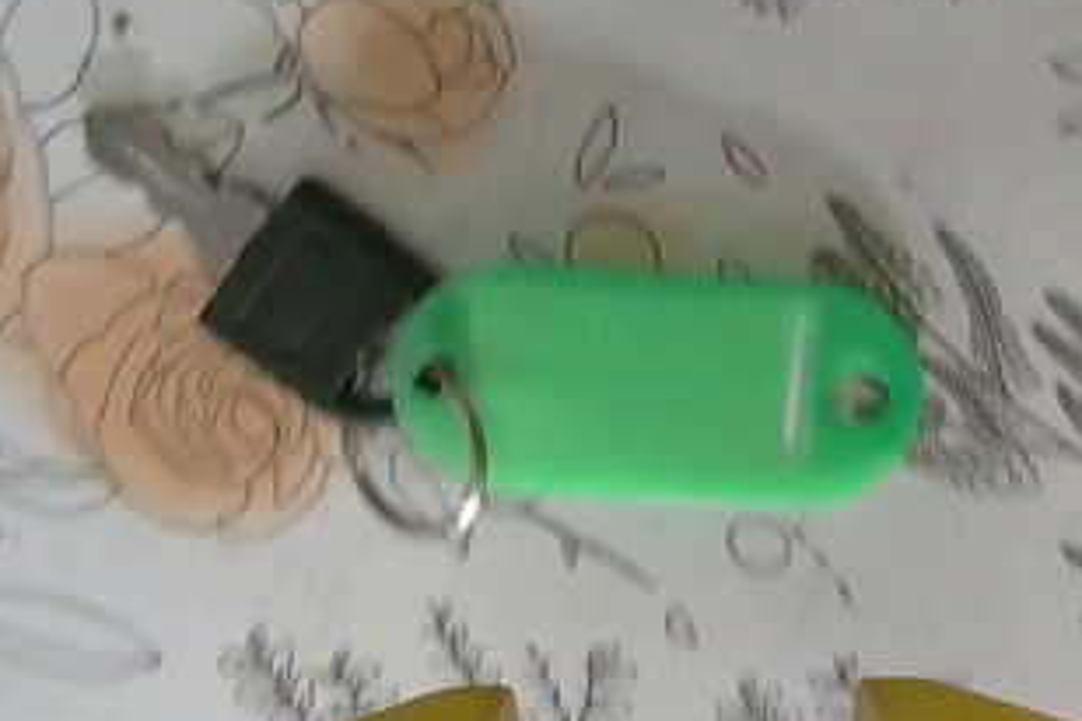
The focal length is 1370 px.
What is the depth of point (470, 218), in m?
0.126
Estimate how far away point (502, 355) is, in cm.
12.3
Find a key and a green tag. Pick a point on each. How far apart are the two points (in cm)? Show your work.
Key: pixel (320, 285), depth ~ 12.4 cm
Green tag: pixel (614, 386), depth ~ 12.4 cm
Difference across the image ~ 2.8 cm
Depth difference = 12.4 - 12.4 = 0.0 cm
Distance = sqrt(difference across the image**2 + depth difference**2) = sqrt(2.8**2 + 0.0**2) = 2.8 cm
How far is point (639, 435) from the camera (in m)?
0.125
